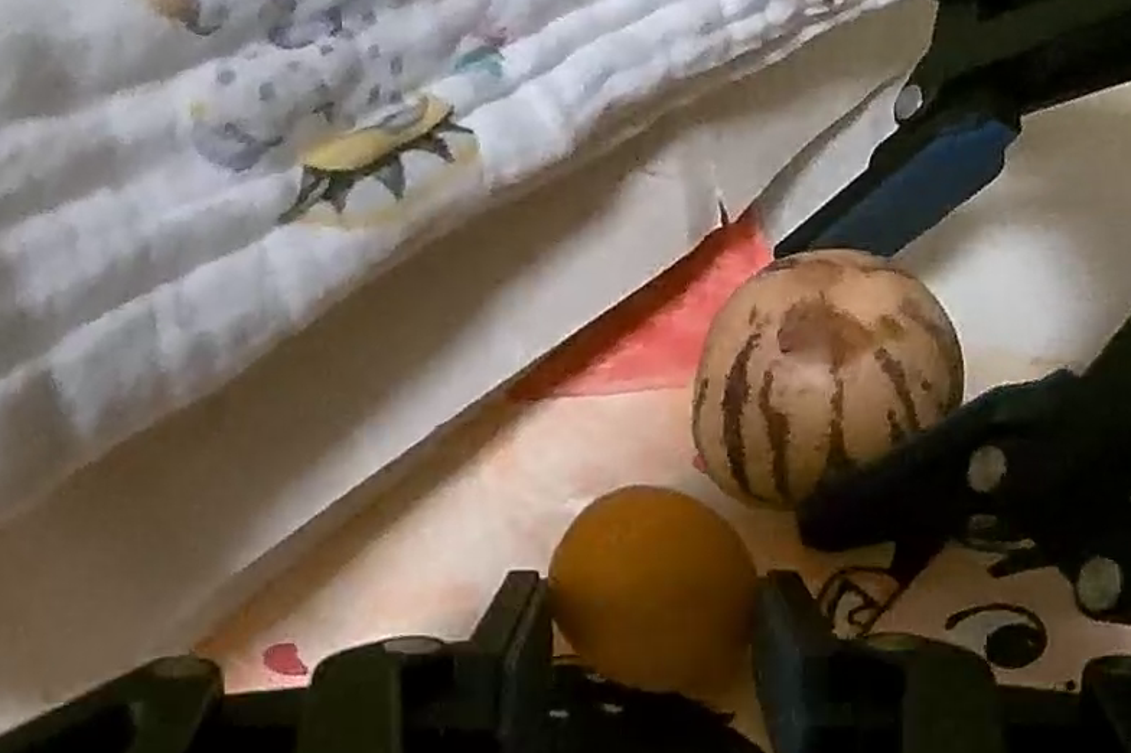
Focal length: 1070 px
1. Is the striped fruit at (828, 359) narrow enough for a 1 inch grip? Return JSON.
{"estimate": false}
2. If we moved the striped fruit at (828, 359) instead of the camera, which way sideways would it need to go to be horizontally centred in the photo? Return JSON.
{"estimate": "left"}
